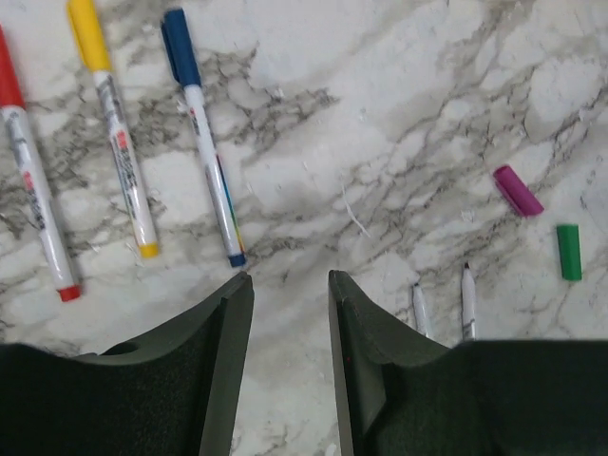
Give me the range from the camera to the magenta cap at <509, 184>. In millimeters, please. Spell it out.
Two hundred forty-nine millimetres

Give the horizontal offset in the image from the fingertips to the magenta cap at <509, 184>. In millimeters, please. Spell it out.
Right by one hundred forty-four millimetres

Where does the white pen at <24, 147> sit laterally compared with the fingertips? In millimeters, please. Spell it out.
Left by one hundred thirty-three millimetres

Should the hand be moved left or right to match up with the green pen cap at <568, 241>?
Right

